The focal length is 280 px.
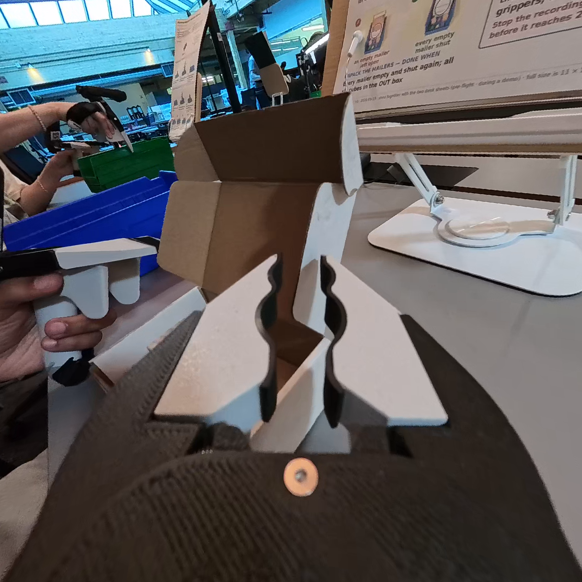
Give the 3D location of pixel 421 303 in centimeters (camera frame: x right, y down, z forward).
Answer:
(12.6, 1.1, 26.6)

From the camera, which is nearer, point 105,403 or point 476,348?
point 105,403

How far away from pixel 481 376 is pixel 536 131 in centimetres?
16.5

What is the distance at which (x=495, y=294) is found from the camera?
9.97 inches

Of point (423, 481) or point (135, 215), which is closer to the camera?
point (423, 481)

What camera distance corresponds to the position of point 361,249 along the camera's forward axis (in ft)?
1.209

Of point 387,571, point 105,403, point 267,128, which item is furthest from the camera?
point 267,128

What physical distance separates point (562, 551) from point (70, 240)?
1.520ft

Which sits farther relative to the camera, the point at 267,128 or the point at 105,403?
the point at 267,128

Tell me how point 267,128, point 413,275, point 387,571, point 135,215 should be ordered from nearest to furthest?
point 387,571 < point 267,128 < point 413,275 < point 135,215

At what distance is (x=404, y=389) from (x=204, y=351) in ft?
0.177

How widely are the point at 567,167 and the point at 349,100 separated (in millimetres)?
196

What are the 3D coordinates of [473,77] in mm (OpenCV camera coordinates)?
(136, -160, 199)

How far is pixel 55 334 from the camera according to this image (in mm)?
246

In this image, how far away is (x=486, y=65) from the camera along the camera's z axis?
191 mm

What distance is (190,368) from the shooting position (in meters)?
0.076

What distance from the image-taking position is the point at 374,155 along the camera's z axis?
0.698 m

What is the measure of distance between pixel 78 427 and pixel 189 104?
3.895ft

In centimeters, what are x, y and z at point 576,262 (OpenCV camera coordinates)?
(27.1, -2.7, 25.4)

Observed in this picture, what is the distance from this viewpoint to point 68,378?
268 mm

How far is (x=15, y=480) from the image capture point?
0.318 m

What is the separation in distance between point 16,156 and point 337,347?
12.895ft

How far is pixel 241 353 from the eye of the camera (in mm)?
80
